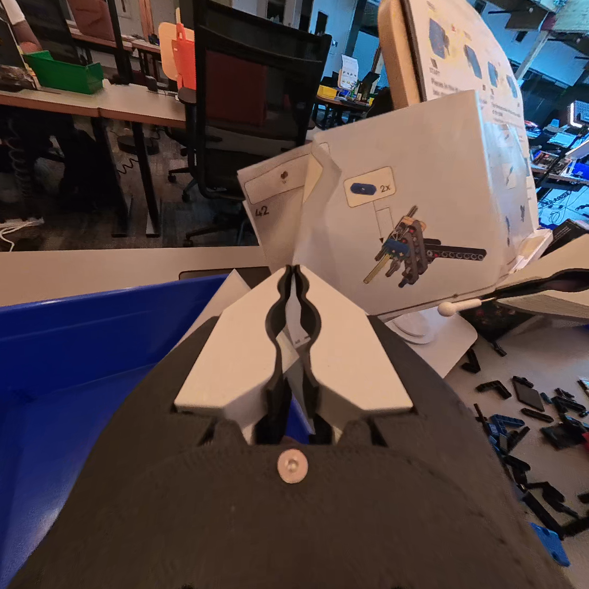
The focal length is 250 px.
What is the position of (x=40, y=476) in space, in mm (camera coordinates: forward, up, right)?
(188, -139, -194)

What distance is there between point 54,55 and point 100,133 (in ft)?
6.305

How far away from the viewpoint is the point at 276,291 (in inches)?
4.33

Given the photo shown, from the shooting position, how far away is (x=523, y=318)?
36.4 cm

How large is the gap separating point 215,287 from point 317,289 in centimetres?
16.2

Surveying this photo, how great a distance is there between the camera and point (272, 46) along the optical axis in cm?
83.1

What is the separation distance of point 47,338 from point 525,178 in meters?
0.506

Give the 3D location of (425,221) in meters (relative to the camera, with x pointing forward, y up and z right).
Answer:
(0.156, 0.046, 0.083)

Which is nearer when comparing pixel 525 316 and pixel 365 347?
pixel 365 347

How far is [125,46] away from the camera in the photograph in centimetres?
251.9

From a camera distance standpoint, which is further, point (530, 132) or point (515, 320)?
point (530, 132)

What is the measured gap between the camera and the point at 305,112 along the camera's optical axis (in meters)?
1.031

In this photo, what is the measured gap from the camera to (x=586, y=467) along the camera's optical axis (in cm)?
28.8

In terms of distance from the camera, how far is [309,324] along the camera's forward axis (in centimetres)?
10.3

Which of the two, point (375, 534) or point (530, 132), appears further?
point (530, 132)

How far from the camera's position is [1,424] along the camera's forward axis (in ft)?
0.669

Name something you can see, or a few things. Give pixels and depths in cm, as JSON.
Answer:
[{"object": "round silver screw", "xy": [292, 467], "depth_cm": 5.2}]

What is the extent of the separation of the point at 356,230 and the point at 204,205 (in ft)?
6.937
